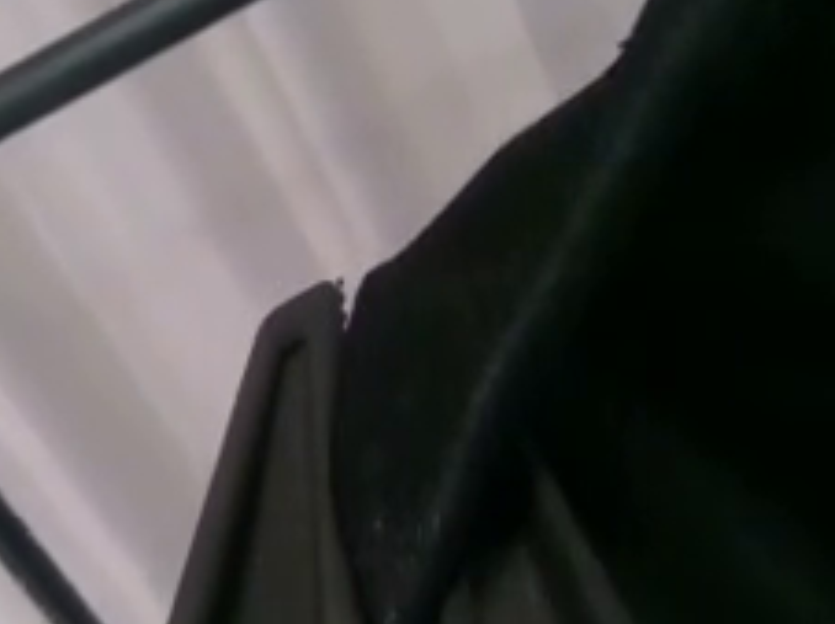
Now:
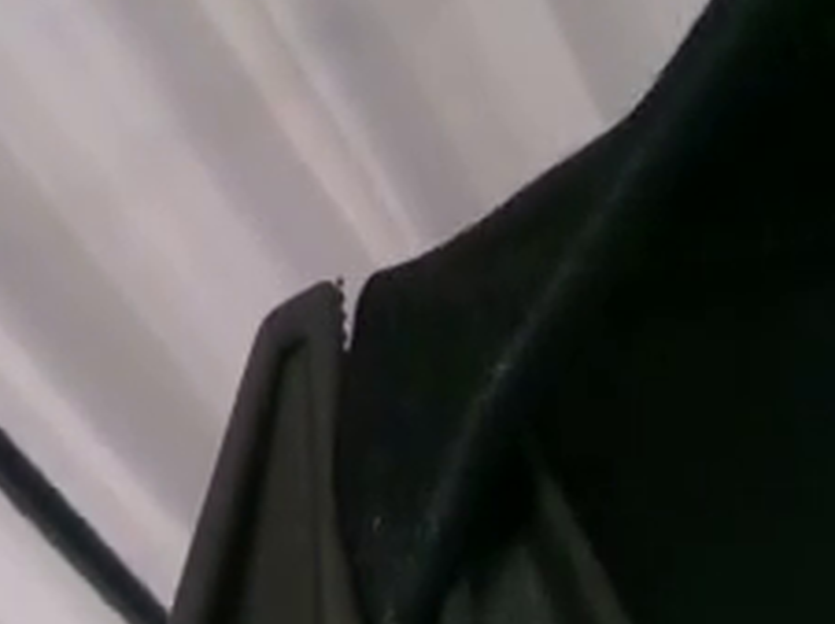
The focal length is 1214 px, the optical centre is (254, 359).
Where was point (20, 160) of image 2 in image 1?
[44, 242]
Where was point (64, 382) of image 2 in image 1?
[69, 460]
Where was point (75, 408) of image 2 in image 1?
[78, 486]
